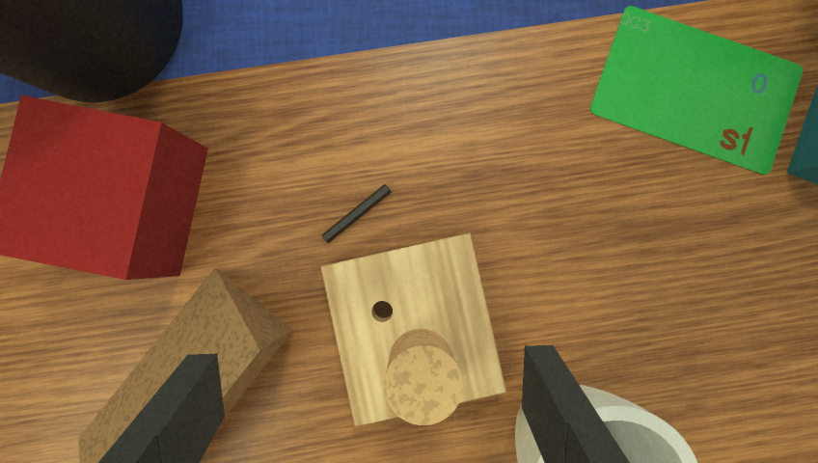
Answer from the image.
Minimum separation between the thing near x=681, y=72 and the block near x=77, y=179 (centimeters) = 17.5
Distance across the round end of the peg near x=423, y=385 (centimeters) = 2.6
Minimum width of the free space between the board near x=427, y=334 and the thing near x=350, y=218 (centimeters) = 1.0
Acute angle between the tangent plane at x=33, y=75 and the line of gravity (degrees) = 2
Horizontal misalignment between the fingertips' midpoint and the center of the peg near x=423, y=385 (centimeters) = 1.7
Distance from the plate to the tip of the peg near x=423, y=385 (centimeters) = 4.1
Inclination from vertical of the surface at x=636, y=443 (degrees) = 7
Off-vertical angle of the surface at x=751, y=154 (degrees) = 90
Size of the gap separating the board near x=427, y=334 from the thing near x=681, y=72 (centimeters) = 8.0
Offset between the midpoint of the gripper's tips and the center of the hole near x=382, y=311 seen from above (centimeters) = 1.4
